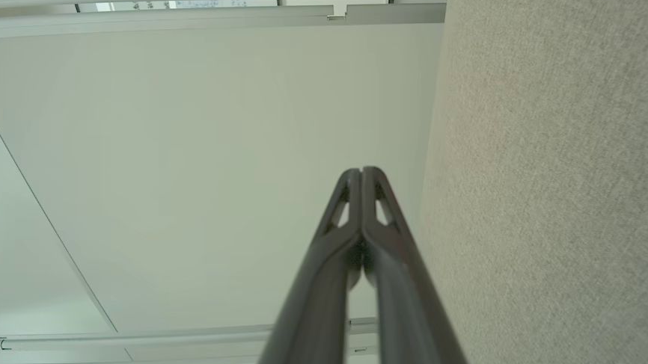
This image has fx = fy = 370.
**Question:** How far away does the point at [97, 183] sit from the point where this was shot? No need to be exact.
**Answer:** About 92 cm.

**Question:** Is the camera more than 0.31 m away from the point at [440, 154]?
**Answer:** Yes.

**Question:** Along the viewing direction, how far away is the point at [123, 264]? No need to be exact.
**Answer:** About 108 cm.

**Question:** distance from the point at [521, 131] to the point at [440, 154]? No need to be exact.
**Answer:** About 19 cm.

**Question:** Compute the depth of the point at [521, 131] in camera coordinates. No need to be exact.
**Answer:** About 23 cm.

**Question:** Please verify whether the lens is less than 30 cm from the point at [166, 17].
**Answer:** No.

